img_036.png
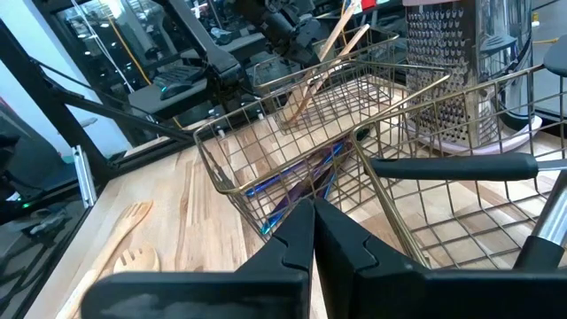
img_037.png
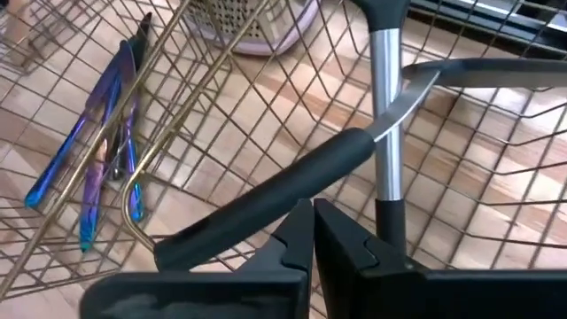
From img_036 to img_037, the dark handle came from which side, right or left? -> Right
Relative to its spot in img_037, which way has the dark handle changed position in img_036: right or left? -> Right
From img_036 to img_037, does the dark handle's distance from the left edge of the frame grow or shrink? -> Shrink
